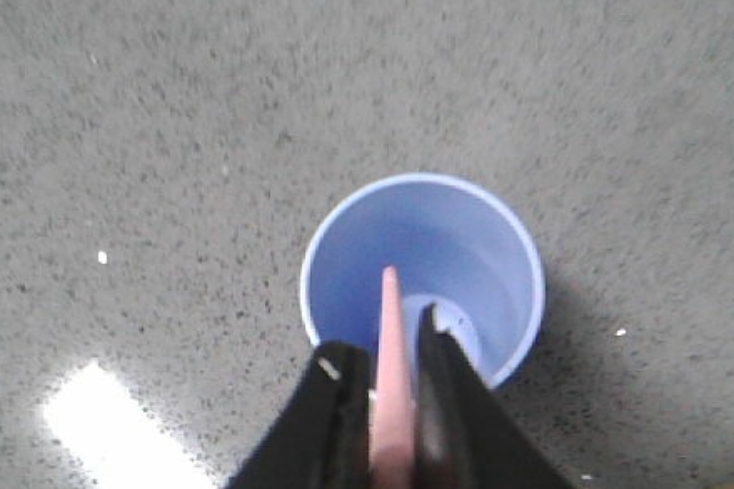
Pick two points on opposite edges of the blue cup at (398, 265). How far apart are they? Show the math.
Physical size ≈ 7.7 cm
Endpoints: (310, 245), (542, 298)
Size in pixels = sqrt((542 - 310)^2 + (298 - 245)^2) = 238 px
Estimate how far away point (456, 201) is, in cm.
28.4
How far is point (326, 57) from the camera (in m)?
0.43
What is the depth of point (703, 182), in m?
0.39
